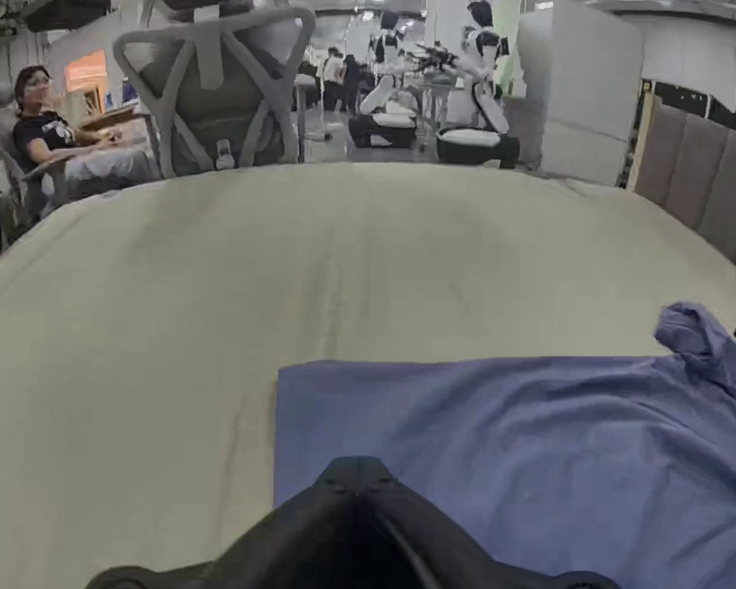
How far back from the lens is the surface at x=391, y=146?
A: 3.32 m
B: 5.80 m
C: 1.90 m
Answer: A
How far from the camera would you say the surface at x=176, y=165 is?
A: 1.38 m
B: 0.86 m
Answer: B
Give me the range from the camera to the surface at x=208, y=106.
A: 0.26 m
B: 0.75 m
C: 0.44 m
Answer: B
